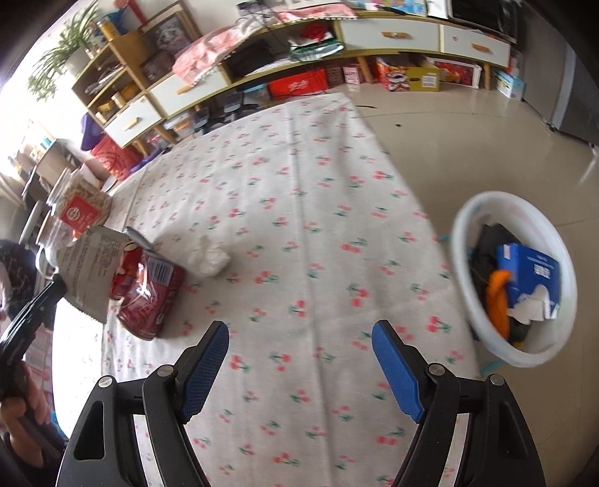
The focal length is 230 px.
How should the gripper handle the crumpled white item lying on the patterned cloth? It should close gently around the item, as it appears light and soft.
Camera-to-cherry-print tablecloth seen at (285, 210) range (mm)? In camera coordinates, the cherry-print tablecloth seen at (285, 210) has a depth of 219 mm.
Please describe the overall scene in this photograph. A surface covered with a light cloth bearing a small red and green print occupies the middle of the view, with a red can, jars and a crumpled white item towards its left side. A white bin holding assorted items stands on the tiled floor to the right. Shelves, drawers and boxes line the background.
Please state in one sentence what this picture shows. The picture shows a robotic or hand-held gripper positioned over a cloth-covered surface in a cluttered indoor room.
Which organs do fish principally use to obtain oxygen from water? Fish principally use their gills to obtain oxygen from water.
